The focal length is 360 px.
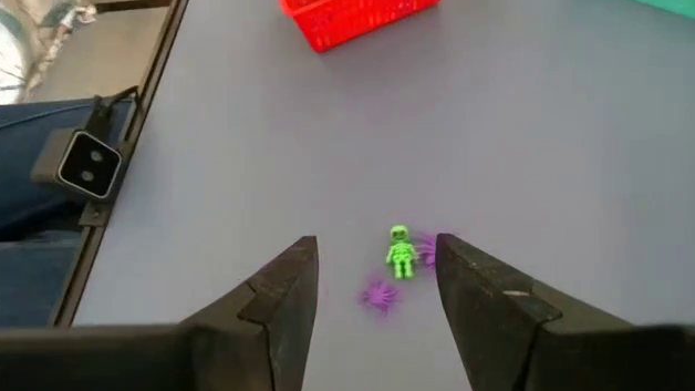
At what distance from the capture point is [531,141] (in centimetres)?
26.0

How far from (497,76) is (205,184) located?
0.250 meters

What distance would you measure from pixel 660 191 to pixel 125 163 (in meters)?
0.403

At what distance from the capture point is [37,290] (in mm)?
356

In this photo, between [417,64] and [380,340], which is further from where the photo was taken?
[417,64]

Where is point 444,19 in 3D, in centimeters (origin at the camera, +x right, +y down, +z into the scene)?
(8.6, -15.7, 32.1)

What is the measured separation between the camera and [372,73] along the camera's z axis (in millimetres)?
310

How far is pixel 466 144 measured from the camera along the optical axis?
0.268m

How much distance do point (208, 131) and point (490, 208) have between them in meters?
0.240

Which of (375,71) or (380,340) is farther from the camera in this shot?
(375,71)

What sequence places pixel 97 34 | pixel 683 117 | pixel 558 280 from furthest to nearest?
pixel 97 34 > pixel 683 117 > pixel 558 280

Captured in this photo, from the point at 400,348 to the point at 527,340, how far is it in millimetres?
171

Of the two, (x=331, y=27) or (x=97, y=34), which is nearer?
(x=331, y=27)

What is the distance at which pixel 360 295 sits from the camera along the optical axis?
0.238 metres

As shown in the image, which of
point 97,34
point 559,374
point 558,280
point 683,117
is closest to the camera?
point 559,374

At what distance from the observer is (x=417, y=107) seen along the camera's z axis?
0.946ft

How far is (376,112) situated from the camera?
29.3 centimetres

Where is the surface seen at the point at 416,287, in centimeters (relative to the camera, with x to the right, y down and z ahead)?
(4.5, 5.9, 23.4)

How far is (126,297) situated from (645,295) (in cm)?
34.4

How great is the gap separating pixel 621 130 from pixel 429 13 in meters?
0.183

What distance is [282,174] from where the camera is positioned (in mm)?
286

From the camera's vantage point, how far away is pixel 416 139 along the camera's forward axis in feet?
0.910

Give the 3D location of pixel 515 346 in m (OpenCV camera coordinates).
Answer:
(0.032, 0.028, 0.068)
